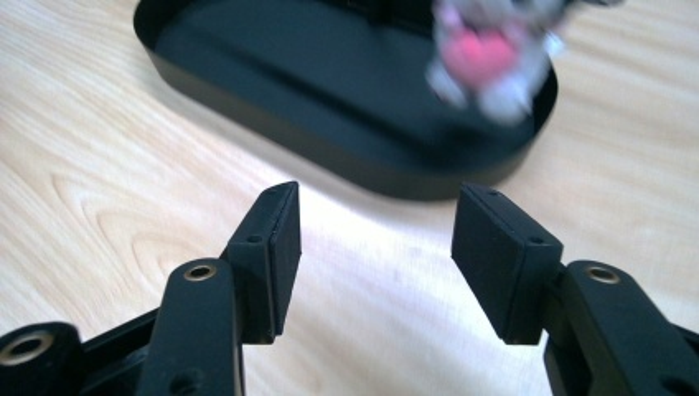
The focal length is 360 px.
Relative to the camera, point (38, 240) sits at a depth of 0.194 m.
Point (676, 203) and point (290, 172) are 0.217 m apart.
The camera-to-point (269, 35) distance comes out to 0.281 m.
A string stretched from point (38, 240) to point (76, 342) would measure 0.185 m.
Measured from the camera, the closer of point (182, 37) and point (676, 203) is point (676, 203).
